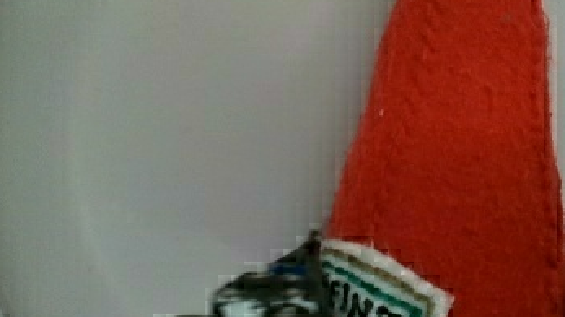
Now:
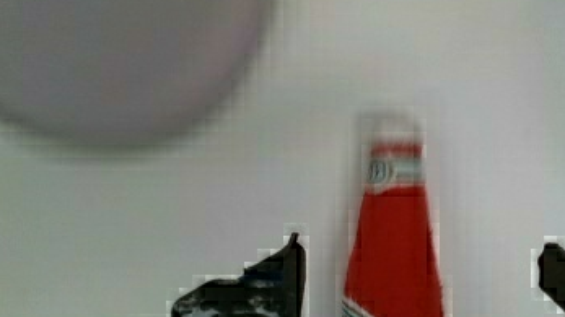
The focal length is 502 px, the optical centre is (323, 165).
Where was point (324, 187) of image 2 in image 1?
out of view
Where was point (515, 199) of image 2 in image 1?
out of view
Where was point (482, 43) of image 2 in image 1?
out of view
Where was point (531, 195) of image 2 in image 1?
out of view
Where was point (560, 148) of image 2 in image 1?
out of view
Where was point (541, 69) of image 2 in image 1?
out of view
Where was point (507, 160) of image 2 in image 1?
out of view
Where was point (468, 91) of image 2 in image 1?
out of view
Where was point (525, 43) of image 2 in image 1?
out of view
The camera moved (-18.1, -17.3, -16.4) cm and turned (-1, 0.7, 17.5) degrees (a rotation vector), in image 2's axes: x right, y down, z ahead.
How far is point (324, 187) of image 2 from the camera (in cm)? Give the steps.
Same point in image 1: out of view, so can't triangulate
Estimated depth: about 30.9 cm
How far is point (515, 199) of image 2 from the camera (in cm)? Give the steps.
Same point in image 1: out of view, so can't triangulate
Estimated depth: about 31.5 cm
